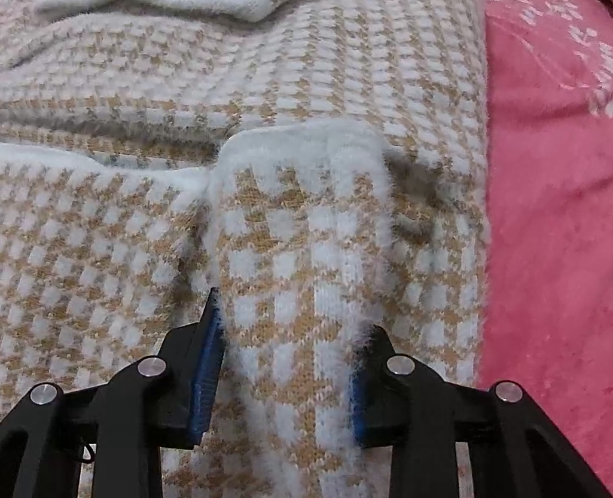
Question: does pixel column 52, row 364 exceed 20 centimetres in distance from the camera
Answer: No.

Question: does pixel column 381, row 429 exceed 4.8 centimetres in distance from the camera
Answer: Yes.

Question: does pixel column 194, row 186 exceed 9.8 centimetres in distance from the camera
Answer: Yes.

